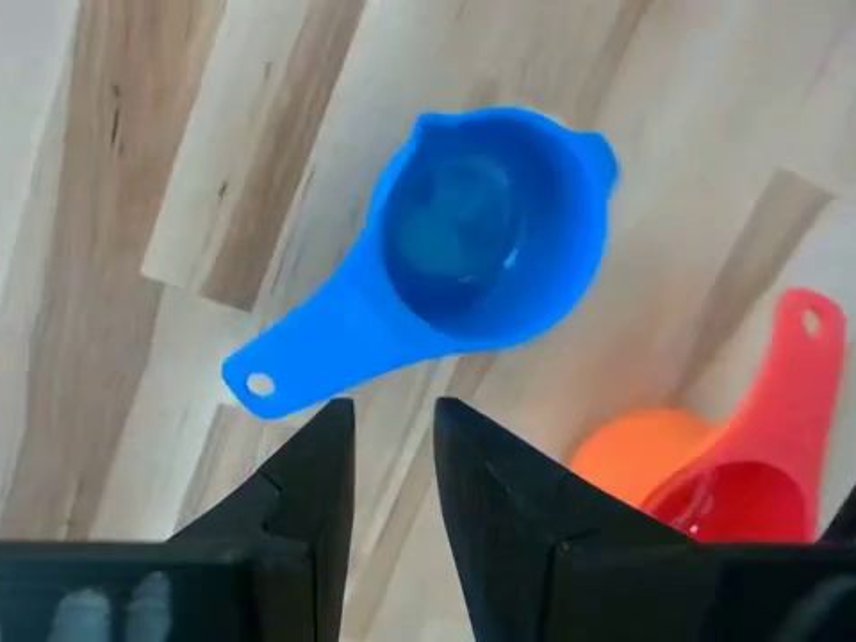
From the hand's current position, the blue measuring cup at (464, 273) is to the right.
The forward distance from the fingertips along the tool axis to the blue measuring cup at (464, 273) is 12.0cm.
